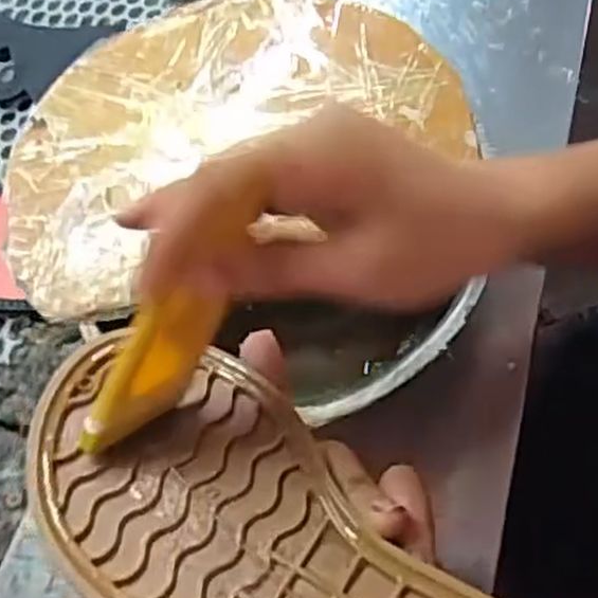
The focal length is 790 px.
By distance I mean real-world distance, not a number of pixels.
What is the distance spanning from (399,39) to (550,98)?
118 millimetres

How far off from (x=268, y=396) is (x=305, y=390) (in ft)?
0.335

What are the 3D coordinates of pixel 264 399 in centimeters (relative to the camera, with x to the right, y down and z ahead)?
(-1.1, 3.6, 31.6)

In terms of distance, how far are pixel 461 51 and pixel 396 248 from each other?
12.37 inches

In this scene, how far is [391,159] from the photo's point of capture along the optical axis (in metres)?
0.254

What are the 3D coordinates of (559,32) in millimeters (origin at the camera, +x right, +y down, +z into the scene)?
(177, -181, 496)

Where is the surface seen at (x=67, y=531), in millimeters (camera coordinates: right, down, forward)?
(-73, 74, 295)

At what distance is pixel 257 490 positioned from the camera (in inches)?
11.70

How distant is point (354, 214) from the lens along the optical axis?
245mm

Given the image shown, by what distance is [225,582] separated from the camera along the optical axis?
279mm

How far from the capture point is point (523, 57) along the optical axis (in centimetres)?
49.5

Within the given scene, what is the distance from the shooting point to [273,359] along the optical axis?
0.324 m

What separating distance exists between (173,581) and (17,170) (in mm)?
253

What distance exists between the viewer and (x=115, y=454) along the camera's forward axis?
31.3 cm

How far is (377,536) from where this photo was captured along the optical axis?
27.1cm

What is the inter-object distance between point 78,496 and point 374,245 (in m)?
0.141

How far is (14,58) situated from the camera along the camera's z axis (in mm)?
601
